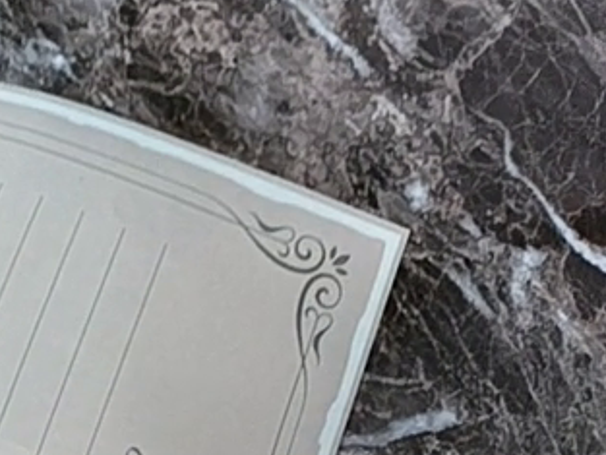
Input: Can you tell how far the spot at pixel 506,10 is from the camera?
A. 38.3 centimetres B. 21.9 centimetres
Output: B
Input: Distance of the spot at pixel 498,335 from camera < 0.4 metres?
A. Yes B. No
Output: A
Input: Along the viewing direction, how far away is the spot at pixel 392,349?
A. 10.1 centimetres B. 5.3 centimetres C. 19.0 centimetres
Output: C
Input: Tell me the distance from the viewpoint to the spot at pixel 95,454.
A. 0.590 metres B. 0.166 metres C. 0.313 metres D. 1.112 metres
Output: B
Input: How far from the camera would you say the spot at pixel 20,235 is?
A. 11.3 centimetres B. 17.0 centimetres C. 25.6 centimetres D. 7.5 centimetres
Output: B
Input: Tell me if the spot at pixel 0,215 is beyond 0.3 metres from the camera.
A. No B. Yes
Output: A
